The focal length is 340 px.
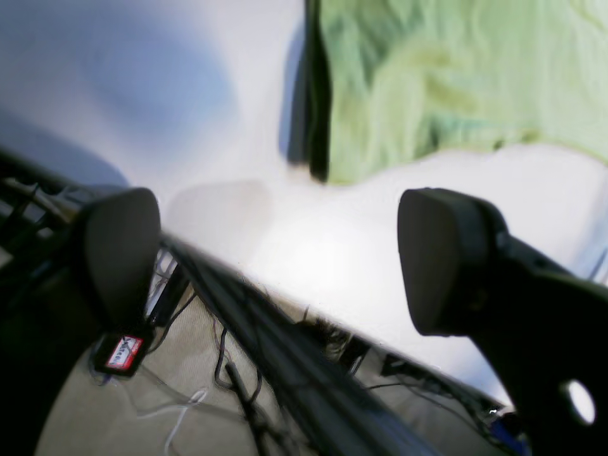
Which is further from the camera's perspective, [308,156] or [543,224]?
[543,224]

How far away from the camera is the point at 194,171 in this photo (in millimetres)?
137

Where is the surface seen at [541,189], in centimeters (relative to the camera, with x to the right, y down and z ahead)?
(20.9, -3.4, 31.5)

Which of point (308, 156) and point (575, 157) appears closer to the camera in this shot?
point (308, 156)

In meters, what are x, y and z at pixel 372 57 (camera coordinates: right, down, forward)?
(0.034, -0.085, 0.175)

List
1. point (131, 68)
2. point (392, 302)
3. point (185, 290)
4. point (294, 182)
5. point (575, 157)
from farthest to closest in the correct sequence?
point (185, 290)
point (575, 157)
point (392, 302)
point (294, 182)
point (131, 68)

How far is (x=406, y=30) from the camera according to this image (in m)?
0.184

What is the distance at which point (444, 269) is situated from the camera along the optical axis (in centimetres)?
7.6

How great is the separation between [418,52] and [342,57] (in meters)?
0.054

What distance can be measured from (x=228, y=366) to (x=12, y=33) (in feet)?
3.688

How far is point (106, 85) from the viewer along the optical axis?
0.367 feet

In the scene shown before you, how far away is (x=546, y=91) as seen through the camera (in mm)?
277

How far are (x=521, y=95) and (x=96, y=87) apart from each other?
0.904 feet

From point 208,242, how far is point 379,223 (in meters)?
0.107

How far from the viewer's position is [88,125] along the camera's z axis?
0.111m

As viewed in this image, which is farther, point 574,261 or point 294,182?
point 574,261

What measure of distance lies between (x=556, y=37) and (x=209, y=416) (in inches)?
48.15

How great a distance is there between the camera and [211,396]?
1.078m

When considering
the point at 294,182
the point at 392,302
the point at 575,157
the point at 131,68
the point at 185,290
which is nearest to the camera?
the point at 131,68

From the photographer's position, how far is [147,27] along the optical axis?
11.5 cm

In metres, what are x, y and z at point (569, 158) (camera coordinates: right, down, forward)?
(0.242, -0.064, 0.327)

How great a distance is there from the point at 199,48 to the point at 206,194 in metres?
0.055

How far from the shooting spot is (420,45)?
19.2cm
